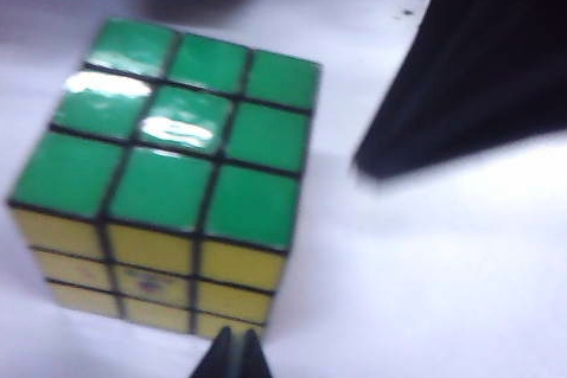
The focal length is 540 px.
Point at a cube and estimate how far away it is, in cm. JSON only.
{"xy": [154, 197], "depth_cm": 10.7}
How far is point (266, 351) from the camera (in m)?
0.15
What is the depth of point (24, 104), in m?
0.18
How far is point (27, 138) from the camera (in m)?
0.18
